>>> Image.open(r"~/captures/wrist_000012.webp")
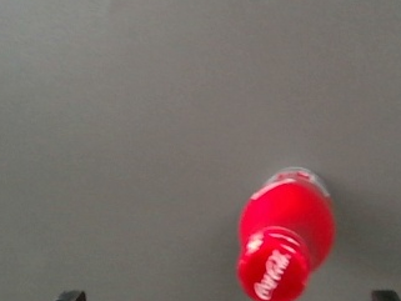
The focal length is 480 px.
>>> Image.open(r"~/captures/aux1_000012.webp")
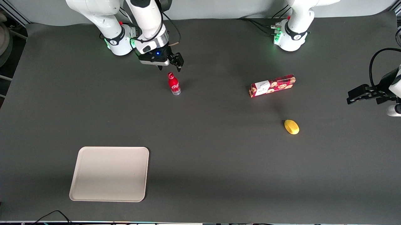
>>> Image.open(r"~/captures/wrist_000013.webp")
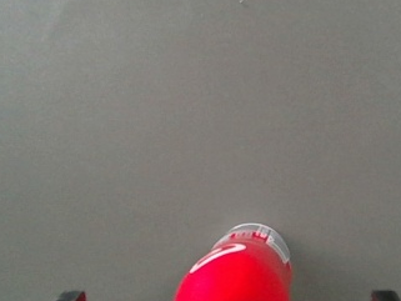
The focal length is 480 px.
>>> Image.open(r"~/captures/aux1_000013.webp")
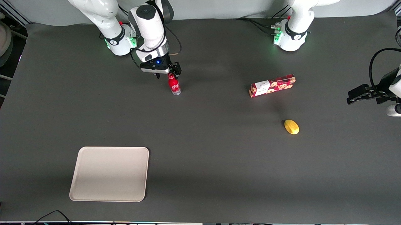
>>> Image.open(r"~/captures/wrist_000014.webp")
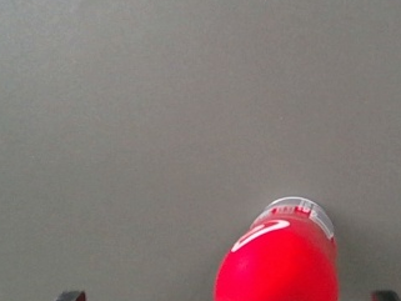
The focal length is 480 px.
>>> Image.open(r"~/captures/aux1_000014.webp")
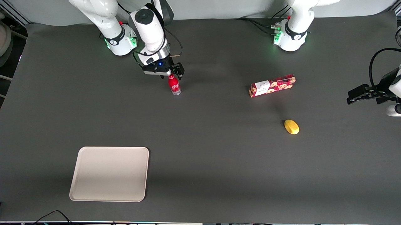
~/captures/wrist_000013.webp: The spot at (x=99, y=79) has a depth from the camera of 343 mm.
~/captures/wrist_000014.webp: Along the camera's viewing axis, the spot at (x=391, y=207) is 292 mm out.
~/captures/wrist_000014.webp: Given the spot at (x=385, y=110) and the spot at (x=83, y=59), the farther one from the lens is the spot at (x=83, y=59).
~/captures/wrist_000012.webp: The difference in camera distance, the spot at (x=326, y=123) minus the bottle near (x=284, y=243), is 179 mm.
